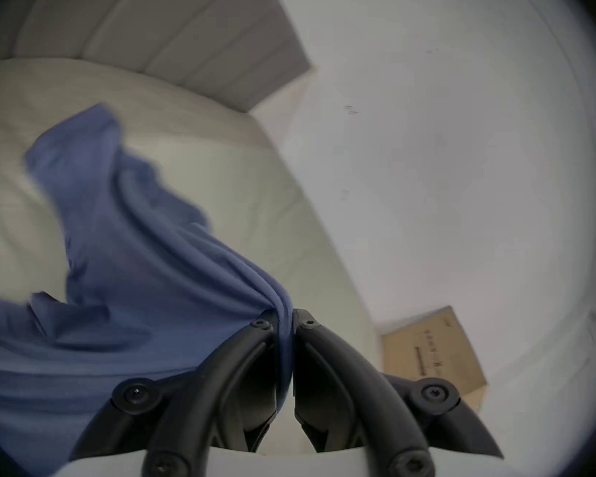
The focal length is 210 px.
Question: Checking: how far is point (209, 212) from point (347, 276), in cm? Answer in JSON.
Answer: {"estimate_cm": 84.5}

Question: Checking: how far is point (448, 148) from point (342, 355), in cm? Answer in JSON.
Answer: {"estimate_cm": 110.1}

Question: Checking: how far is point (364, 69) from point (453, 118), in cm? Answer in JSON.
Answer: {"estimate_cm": 49.2}

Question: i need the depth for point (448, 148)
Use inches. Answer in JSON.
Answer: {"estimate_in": 30.1}

